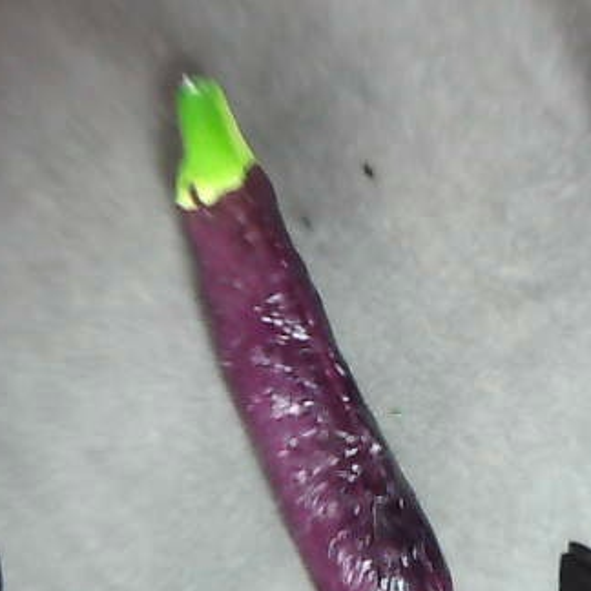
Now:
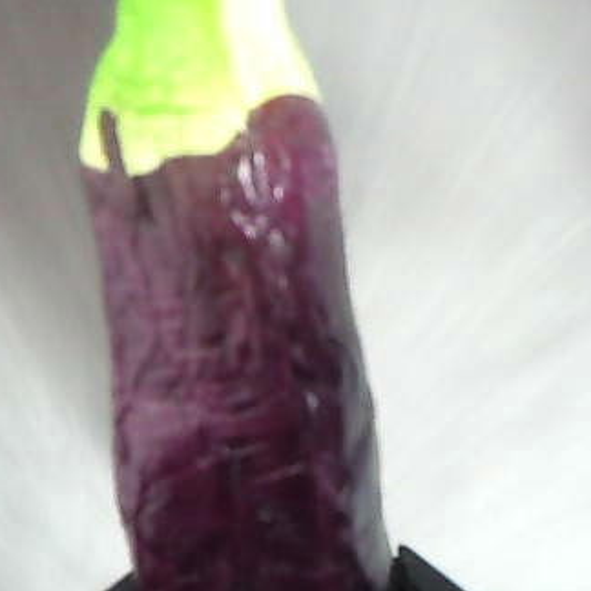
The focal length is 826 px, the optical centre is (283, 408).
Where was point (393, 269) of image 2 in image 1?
[416, 211]
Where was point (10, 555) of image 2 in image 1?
[45, 451]
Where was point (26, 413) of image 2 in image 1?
[72, 317]
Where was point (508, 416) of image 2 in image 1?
[506, 355]
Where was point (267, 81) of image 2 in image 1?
moved
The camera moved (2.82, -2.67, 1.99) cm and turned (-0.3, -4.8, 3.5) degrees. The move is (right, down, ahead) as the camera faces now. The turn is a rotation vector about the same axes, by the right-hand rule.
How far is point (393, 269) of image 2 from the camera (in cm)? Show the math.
In image 1: (416, 211)
Lens distortion: small
With the camera's turn undone = (416, 211) rotated by (0.3, 4.8, -3.5) degrees = (476, 193)
Shift in x = 476 − 393 = 83 px
Pixels from centre = 476 − 283 = 193 px
Depth = (focal length × move right − pixels from centre × move ahead) ÷ shift = (826 × 2.82 − 193 × 1.99) ÷ 83 = (2329.32 − 384.07) ÷ 83 = 1945.25 ÷ 83 = 23.4 cm
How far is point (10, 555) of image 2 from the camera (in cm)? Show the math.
In image 1: (45, 451)
Lens distortion: small
With the camera's turn undone = (45, 451) rotated by (0.3, 4.8, -3.5) degrees = (121, 458)
Shift in x = 121 − 10 = 111 px
Pixels from centre = 121 − 283 = -162 px
Depth = (focal length × move right − pixels from centre × move ahead) ÷ shift = (826 × 2.82 − (-162) × 1.99) ÷ 111 = (2329.32 − (-322.38)) ÷ 111 = 2651.7 ÷ 111 = 23.9 cm
